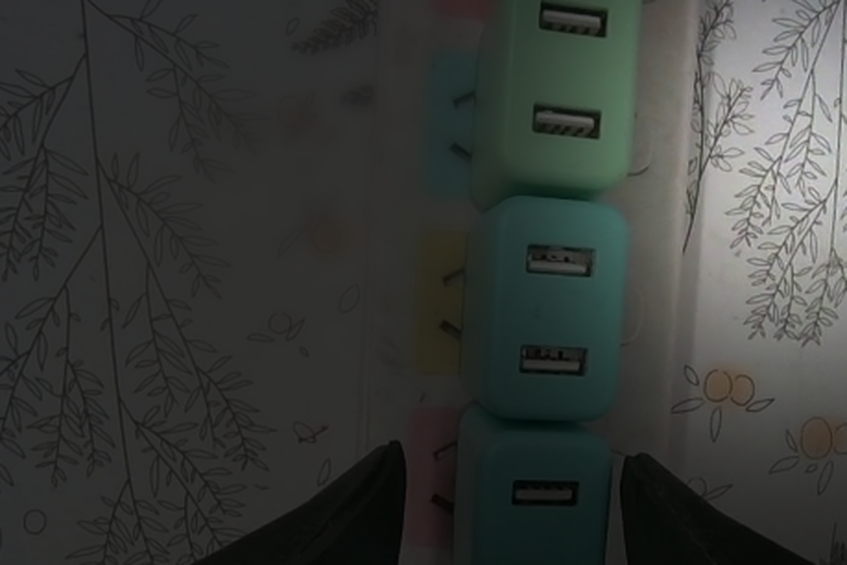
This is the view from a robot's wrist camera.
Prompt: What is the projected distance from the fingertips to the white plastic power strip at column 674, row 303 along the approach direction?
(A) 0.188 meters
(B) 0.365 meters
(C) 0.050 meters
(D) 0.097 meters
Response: (C)

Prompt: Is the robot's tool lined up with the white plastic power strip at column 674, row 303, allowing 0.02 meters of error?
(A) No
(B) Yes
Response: (A)

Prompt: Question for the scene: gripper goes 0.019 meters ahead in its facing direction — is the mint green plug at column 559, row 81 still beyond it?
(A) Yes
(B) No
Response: (A)

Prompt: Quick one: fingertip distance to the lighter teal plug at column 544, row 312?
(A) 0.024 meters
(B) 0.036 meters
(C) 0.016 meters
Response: (B)

